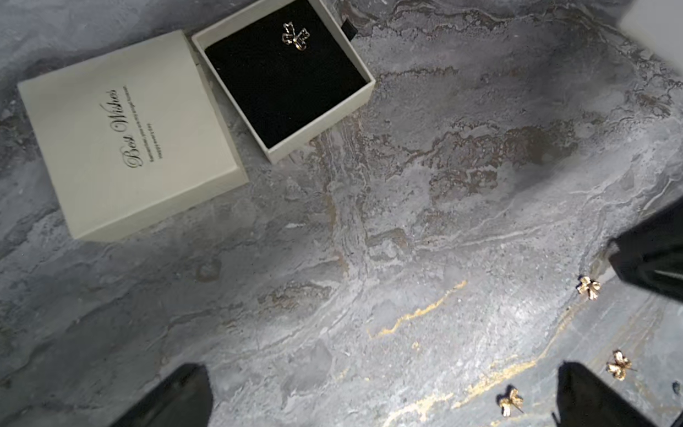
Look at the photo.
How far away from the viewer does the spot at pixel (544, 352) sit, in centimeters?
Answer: 23.0 centimetres
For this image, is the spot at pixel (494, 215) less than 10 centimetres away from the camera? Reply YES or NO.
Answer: NO
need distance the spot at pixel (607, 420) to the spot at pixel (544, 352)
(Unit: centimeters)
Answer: 17.8 centimetres
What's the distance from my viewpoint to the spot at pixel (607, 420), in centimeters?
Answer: 7.5 centimetres
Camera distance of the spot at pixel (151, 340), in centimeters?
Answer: 22.0 centimetres
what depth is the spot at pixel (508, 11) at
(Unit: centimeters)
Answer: 25.4 centimetres
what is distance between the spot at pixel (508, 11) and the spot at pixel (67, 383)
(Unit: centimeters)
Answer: 34.7 centimetres
